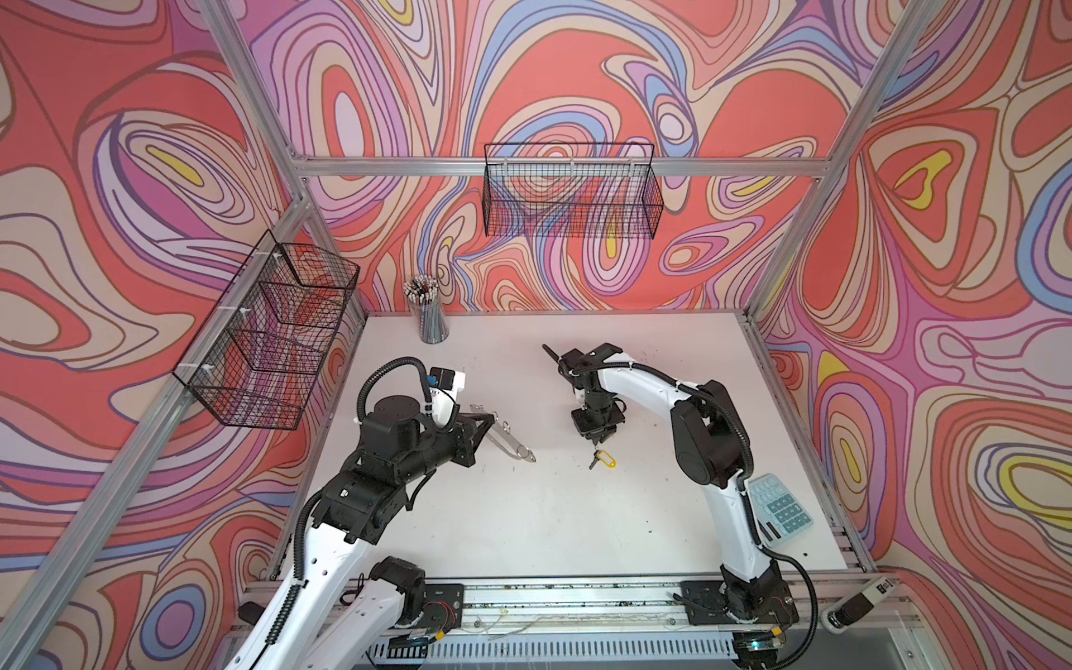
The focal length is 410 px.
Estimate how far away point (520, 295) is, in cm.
124.0
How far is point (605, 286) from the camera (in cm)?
122.6
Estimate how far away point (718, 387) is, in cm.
59.8
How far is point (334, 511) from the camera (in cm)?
47.4
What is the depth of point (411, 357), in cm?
52.1
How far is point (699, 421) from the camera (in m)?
0.571
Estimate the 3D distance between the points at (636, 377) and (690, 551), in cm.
41.8
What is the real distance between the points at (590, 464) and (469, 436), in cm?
41.9
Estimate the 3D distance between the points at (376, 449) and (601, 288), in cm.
87.9
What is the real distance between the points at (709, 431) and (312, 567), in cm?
52.9
